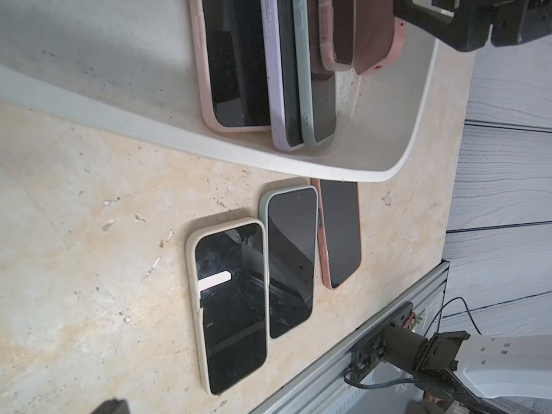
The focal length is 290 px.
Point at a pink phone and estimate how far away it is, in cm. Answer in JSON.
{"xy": [380, 30], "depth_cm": 22.1}
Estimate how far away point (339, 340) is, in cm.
42.4
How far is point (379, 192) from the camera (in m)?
0.414
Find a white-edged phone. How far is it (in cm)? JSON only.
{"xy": [226, 249], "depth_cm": 24.3}
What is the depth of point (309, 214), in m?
0.306
